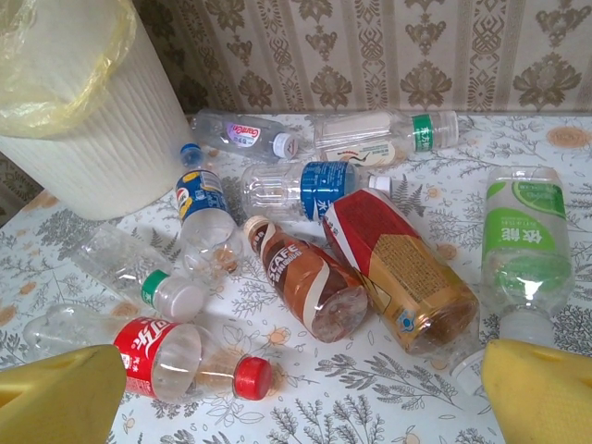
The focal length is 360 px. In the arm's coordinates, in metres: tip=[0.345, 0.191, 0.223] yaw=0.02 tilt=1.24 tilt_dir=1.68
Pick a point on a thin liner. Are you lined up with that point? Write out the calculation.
Thin liner: at (65, 55)
Where the gripper would land if lowered vertically: below the picture
Gap right in the picture ≈ -0.231 m
Gap up in the picture ≈ 0.327 m
Picture right, in the arm's axes = (cos(yaw), sin(yaw)) = (cos(0.02), sin(0.02)) = (1.000, 0.020)
Picture up, in the arm's axes = (-sin(yaw), cos(yaw)) = (-0.020, 1.000)
Move = gap right * picture right + gap up * picture up = -0.231 * (1.000, 0.020) + 0.327 * (-0.020, 1.000) = (-0.238, 0.322) m
Goal = tip + move = (0.345, 0.191) + (-0.238, 0.322) = (0.107, 0.513) m
Length of the move = sqrt((-0.238)^2 + 0.322^2) = 0.400 m
Lined up (within 0.02 m)? 0.400 >= 0.02, so no
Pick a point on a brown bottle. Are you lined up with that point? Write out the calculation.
Brown bottle: at (305, 277)
Where the gripper would land if lowered vertically: below the picture
Gap right in the picture ≈ -0.032 m
Gap up in the picture ≈ 0.132 m
Picture right, in the arm's axes = (cos(yaw), sin(yaw)) = (cos(0.02), sin(0.02)) = (1.000, 0.020)
Picture up, in the arm's axes = (-sin(yaw), cos(yaw)) = (-0.020, 1.000)
Move = gap right * picture right + gap up * picture up = -0.032 * (1.000, 0.020) + 0.132 * (-0.020, 1.000) = (-0.035, 0.131) m
Goal = tip + move = (0.345, 0.191) + (-0.035, 0.131) = (0.310, 0.322) m
Length of the move = sqrt((-0.035)^2 + 0.131^2) = 0.136 m
Lined up (within 0.02 m)? 0.136 >= 0.02, so no
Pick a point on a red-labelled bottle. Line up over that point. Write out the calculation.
Red-labelled bottle: at (176, 356)
Where the gripper would land if lowered vertically: below the picture
Gap right in the picture ≈ -0.146 m
Gap up in the picture ≈ 0.090 m
Picture right, in the arm's axes = (cos(yaw), sin(yaw)) = (cos(0.02), sin(0.02)) = (1.000, 0.020)
Picture up, in the arm's axes = (-sin(yaw), cos(yaw)) = (-0.020, 1.000)
Move = gap right * picture right + gap up * picture up = -0.146 * (1.000, 0.020) + 0.090 * (-0.020, 1.000) = (-0.148, 0.087) m
Goal = tip + move = (0.345, 0.191) + (-0.148, 0.087) = (0.197, 0.278) m
Length of the move = sqrt((-0.148)^2 + 0.087^2) = 0.172 m
Lined up before the move (within 0.02 m)? 0.172 >= 0.02, so no
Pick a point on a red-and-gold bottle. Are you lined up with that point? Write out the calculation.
Red-and-gold bottle: at (398, 268)
Where the gripper would land if lowered vertically: below the picture
Gap right in the picture ≈ 0.039 m
Gap up in the picture ≈ 0.124 m
Picture right, in the arm's axes = (cos(yaw), sin(yaw)) = (cos(0.02), sin(0.02)) = (1.000, 0.020)
Picture up, in the arm's axes = (-sin(yaw), cos(yaw)) = (-0.020, 1.000)
Move = gap right * picture right + gap up * picture up = 0.039 * (1.000, 0.020) + 0.124 * (-0.020, 1.000) = (0.037, 0.125) m
Goal = tip + move = (0.345, 0.191) + (0.037, 0.125) = (0.382, 0.316) m
Length of the move = sqrt(0.037^2 + 0.125^2) = 0.130 m
Lined up (within 0.02 m)? 0.130 >= 0.02, so no
